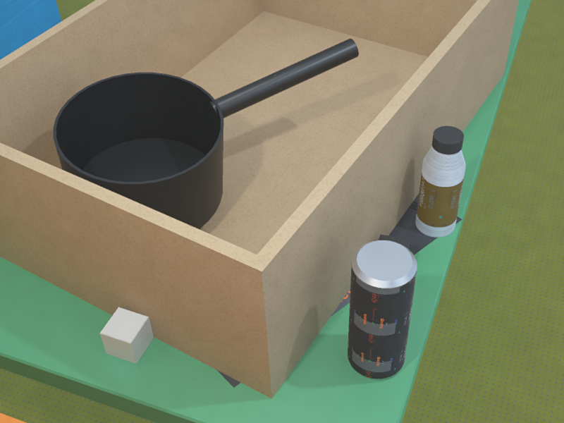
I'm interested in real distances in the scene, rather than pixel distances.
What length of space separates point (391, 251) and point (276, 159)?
0.327m

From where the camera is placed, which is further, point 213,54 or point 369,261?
point 213,54

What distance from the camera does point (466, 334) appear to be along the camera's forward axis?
1.638m

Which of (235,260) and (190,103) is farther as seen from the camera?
(190,103)

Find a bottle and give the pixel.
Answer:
(441, 183)

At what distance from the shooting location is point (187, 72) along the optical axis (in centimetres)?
105.9

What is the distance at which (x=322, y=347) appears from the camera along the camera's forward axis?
0.710 metres

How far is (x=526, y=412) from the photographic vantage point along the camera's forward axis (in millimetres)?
1495

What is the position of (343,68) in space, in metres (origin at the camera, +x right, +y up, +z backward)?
(0.087, 0.202, -1.055)

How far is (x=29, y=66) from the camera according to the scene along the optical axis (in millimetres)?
805

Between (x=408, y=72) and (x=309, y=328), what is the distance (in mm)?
482

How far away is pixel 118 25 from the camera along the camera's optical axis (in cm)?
90.3

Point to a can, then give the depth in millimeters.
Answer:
[380,308], 609 millimeters

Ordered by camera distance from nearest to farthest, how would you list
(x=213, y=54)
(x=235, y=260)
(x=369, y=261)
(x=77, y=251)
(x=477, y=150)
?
(x=235, y=260) < (x=369, y=261) < (x=77, y=251) < (x=477, y=150) < (x=213, y=54)

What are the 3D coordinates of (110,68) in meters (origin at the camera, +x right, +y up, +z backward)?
(-0.211, 0.175, -0.917)

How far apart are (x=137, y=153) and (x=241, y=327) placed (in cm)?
31.5

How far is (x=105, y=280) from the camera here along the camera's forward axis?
708 millimetres

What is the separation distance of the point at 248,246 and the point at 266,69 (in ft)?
1.140

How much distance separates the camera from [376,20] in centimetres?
107.8
